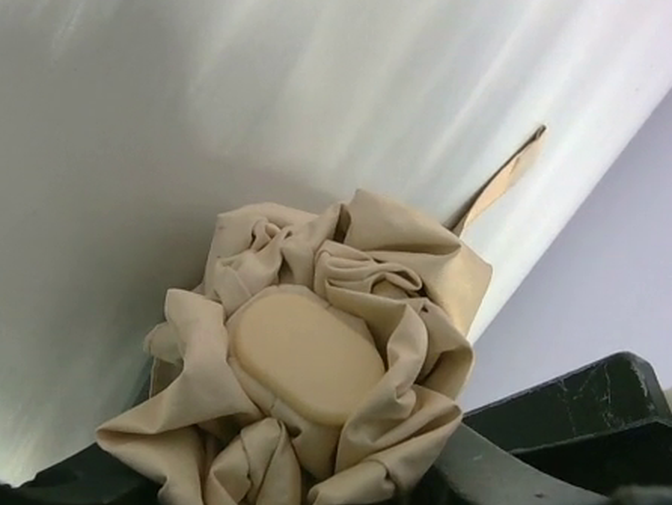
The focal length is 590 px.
Range to the table at x=32, y=159? Report lengths in cm.
Answer: 8.8 cm
How much distance lies between the point at x=562, y=463 and the umbrella at x=389, y=308, point to point? Report lengths in cm.
Answer: 9.0 cm
Does the umbrella at x=389, y=308 fall at a range of less than 21 cm from the camera? True or false?
Answer: true
Let me check the distance from the point at x=294, y=143 to the table at x=32, y=159. Report lengths in cm.
Answer: 6.8 cm
How far away does the point at x=91, y=56 sit from the point where this was shot? Report lengths in cm.
Answer: 8.7 cm
